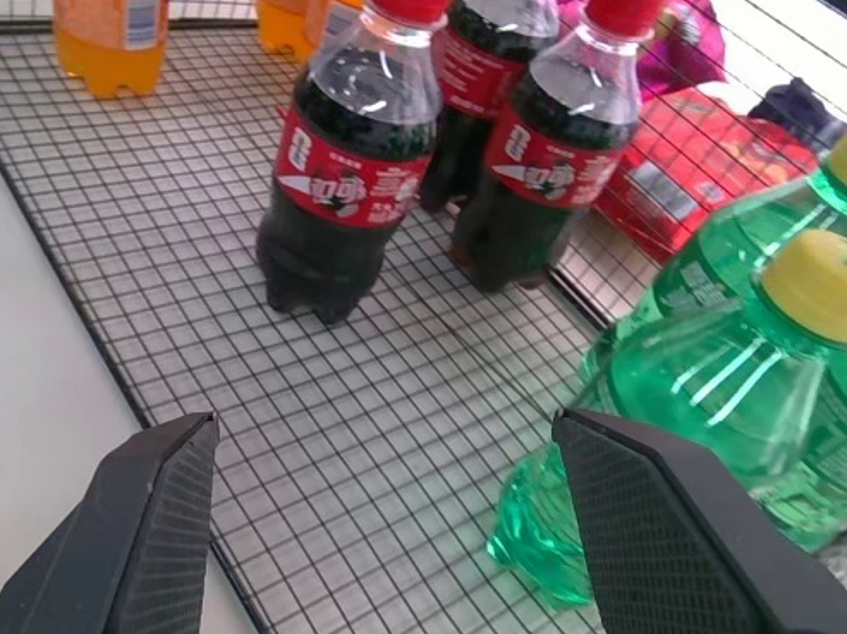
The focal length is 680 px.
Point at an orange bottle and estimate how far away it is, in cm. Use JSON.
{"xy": [110, 23], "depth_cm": 35.7}
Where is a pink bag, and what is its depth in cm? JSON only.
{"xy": [682, 59], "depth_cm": 43.7}
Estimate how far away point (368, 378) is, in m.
0.322
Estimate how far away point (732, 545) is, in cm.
6.5
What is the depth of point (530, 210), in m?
0.338
